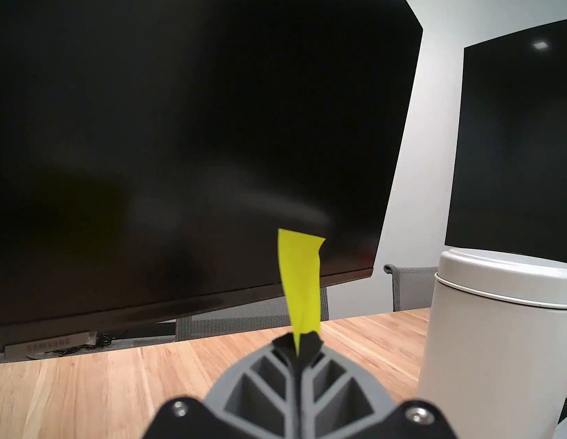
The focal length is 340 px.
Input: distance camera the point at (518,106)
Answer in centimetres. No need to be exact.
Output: Around 125 centimetres
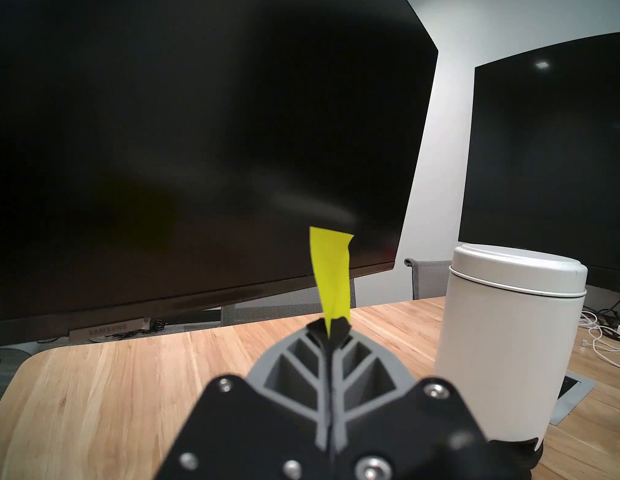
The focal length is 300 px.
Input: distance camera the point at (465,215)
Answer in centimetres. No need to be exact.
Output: Around 148 centimetres
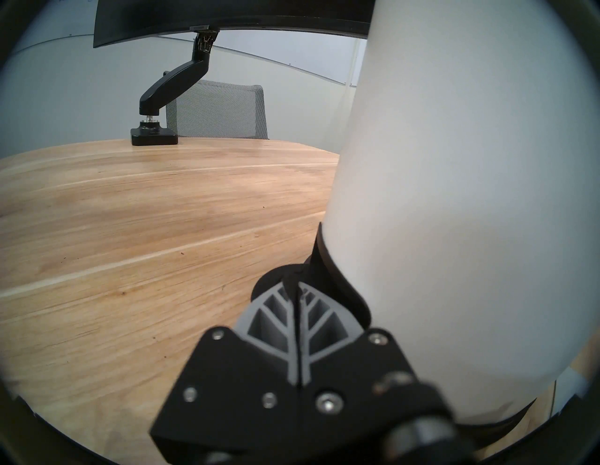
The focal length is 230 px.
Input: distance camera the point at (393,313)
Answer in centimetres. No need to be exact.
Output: Around 7 centimetres
